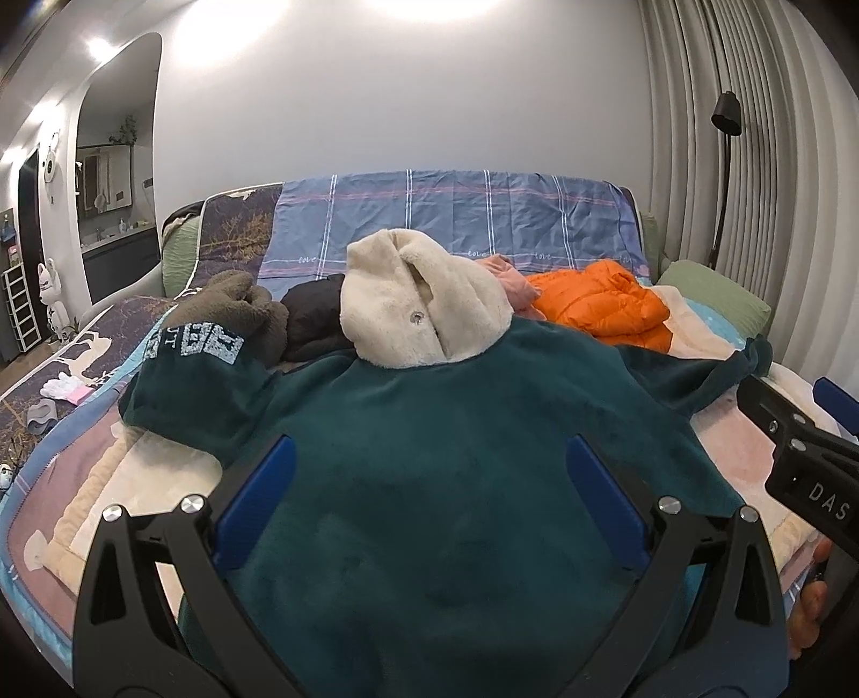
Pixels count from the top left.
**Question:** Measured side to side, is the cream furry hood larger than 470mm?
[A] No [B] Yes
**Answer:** A

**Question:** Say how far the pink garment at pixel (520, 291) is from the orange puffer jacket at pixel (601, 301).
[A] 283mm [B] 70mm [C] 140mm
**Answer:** C

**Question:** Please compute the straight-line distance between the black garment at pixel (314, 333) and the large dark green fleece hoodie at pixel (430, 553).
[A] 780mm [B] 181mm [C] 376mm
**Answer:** C

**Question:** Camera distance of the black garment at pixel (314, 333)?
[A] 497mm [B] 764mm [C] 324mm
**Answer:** A

